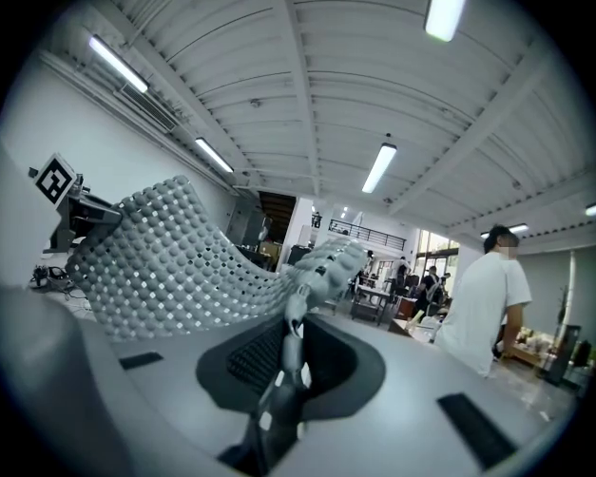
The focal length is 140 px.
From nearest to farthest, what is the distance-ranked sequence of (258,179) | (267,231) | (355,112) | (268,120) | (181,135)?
(355,112) → (268,120) → (181,135) → (258,179) → (267,231)

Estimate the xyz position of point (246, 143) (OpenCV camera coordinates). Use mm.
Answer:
(-979, -1832, 2385)

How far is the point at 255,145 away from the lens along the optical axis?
2434mm

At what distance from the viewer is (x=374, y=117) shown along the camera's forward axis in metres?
1.251

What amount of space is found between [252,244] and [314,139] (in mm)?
3070

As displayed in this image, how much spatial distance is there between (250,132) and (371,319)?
4.593 meters

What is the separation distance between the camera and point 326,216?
3442mm

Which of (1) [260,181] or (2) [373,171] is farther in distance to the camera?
(1) [260,181]

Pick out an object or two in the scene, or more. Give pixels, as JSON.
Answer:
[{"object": "bath mat", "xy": [171, 257]}]

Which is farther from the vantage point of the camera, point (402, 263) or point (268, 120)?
point (402, 263)

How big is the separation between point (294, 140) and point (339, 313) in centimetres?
362.0

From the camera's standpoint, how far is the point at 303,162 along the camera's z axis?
2644 millimetres

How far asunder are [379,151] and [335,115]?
69.8 centimetres

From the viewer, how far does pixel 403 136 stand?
1316 millimetres

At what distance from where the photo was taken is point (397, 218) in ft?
10.254

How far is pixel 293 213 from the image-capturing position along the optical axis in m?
3.831

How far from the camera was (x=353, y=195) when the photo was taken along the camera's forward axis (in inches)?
130.83

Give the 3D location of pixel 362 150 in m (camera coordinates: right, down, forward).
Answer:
(0.960, -1.315, 1.854)
